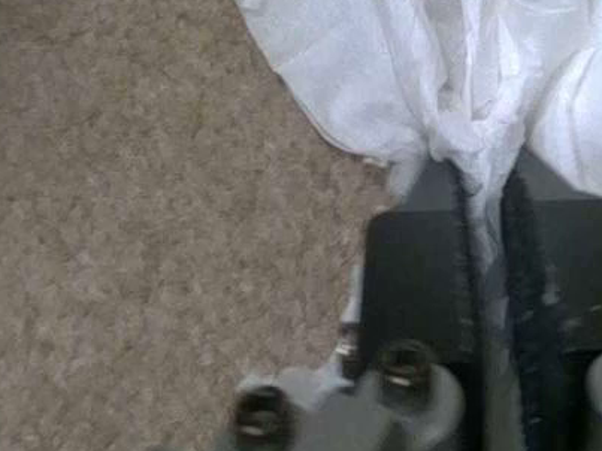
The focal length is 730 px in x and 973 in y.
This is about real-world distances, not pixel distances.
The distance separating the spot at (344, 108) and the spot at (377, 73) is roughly 0.9 centimetres.
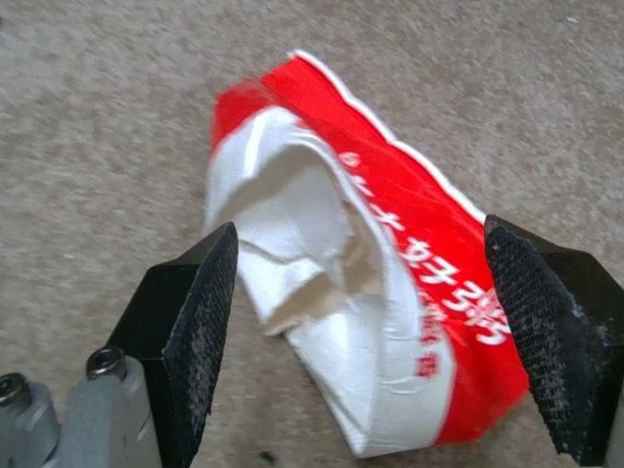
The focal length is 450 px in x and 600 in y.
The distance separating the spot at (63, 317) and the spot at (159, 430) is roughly 12.5 centimetres.
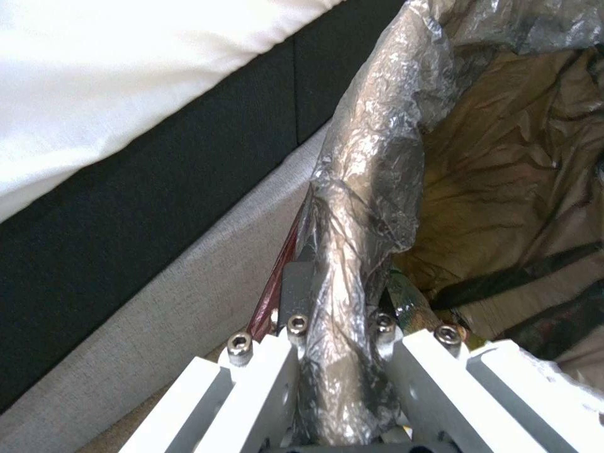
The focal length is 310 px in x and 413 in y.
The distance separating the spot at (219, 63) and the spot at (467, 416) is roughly 30.3 centimetres.
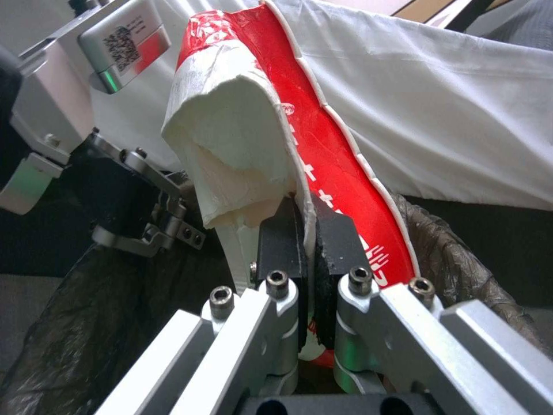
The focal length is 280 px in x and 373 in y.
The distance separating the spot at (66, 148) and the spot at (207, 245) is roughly 12.3 centimetres.
